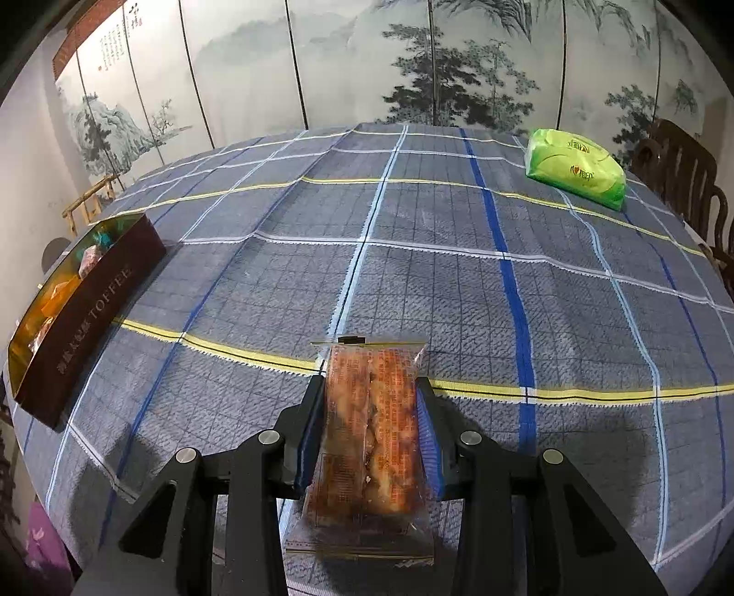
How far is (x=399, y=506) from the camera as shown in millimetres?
85

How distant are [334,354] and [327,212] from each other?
6.50 inches

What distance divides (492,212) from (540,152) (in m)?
0.133

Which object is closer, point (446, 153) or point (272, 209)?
point (272, 209)

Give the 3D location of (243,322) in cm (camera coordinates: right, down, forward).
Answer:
(-8.0, 0.7, 16.8)

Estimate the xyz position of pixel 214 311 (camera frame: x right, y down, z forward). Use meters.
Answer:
(-0.107, 0.001, 0.177)

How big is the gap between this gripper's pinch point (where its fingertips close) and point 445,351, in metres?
0.044

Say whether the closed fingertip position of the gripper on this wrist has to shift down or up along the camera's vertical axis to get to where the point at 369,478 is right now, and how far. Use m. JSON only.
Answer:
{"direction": "down", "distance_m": 0.025}

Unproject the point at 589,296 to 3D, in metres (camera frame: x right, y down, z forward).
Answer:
(0.158, -0.010, 0.156)

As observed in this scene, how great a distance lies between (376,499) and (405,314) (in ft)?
0.335

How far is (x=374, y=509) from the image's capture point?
0.084 metres

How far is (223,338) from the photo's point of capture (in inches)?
6.32

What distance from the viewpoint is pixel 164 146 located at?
1054 millimetres

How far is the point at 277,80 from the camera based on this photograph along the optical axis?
0.774m

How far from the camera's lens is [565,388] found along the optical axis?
11.9 cm

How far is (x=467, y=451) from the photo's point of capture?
71 millimetres

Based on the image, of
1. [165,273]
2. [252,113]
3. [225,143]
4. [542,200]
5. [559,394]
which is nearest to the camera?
[559,394]

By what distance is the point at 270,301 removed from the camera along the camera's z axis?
0.178 metres

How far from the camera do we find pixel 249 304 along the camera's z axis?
0.177 metres

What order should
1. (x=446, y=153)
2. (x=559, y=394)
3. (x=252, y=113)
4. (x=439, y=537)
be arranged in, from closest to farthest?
(x=439, y=537) < (x=559, y=394) < (x=446, y=153) < (x=252, y=113)

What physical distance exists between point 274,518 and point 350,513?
0.143 feet

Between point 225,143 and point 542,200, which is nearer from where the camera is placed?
point 542,200

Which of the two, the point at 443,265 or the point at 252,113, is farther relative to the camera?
the point at 252,113

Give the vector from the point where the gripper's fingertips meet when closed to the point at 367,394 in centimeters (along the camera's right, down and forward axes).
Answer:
(-0.2, -0.3, -2.0)

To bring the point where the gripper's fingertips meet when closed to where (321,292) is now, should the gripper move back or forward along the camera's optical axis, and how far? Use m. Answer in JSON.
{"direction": "forward", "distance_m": 0.049}

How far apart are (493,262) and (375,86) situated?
0.950m

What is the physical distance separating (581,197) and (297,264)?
0.331 meters
